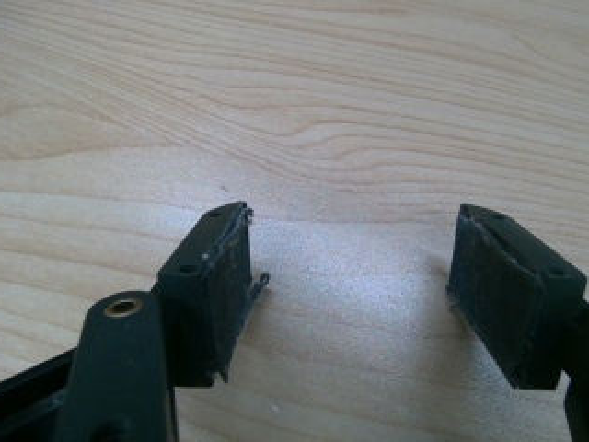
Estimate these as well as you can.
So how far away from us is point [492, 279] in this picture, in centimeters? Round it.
approx. 8 cm
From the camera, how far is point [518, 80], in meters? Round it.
approx. 0.14 m
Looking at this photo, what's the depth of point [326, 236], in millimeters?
approx. 114 mm
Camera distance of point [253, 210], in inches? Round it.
approx. 5 in
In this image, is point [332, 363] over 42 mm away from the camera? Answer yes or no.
yes
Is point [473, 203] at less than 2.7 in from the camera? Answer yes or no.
no
